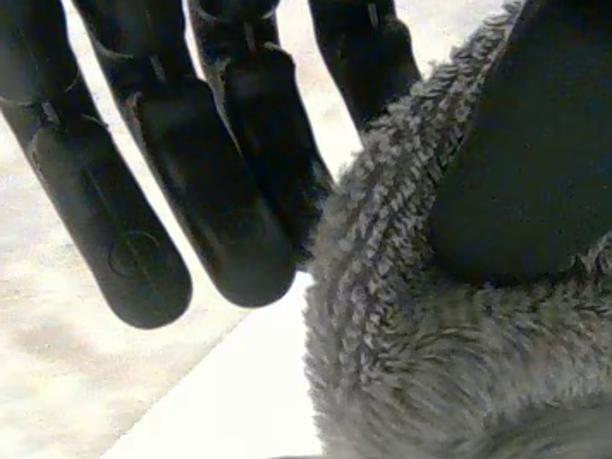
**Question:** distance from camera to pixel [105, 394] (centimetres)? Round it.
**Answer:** 57

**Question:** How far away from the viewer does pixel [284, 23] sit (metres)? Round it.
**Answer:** 0.75

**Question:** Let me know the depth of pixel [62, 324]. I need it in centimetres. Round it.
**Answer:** 56

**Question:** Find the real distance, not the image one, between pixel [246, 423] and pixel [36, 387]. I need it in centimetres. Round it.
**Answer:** 22

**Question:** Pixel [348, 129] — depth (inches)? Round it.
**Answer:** 30

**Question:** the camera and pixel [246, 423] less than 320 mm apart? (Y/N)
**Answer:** N

